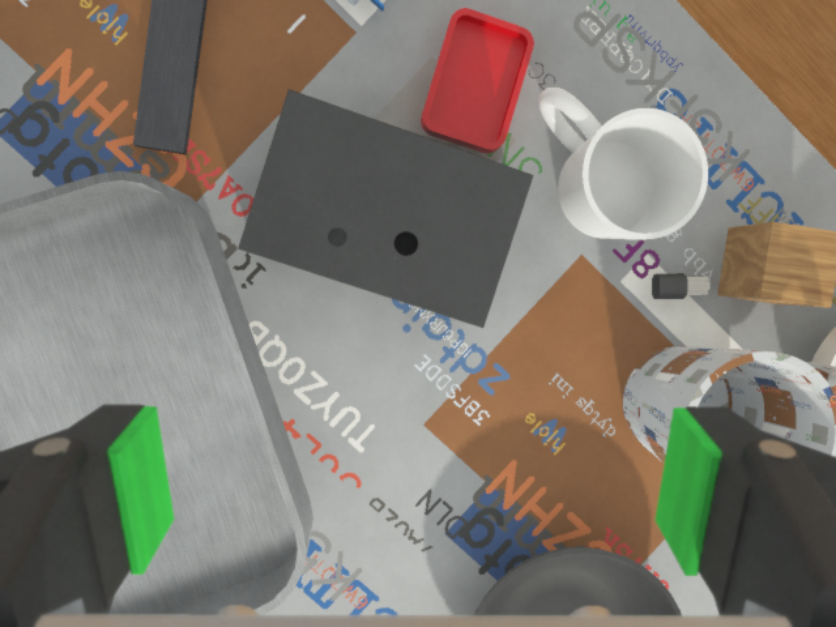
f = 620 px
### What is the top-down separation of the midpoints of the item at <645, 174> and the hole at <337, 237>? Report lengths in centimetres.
17.2

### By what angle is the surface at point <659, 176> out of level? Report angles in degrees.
84

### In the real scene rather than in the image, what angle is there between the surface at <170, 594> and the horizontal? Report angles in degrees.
0

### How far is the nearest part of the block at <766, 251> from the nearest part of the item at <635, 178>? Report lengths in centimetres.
5.1

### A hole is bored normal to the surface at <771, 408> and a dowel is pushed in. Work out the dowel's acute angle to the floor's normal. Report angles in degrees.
85

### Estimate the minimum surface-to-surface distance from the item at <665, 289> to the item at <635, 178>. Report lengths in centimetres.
3.1

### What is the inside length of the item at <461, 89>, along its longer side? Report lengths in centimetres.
6.8

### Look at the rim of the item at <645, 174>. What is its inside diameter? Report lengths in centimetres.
6.5

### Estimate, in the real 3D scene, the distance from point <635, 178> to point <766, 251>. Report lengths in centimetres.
8.7

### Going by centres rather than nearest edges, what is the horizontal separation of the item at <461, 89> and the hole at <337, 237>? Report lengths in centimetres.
12.9

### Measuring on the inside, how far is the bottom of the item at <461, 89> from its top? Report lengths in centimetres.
0.8

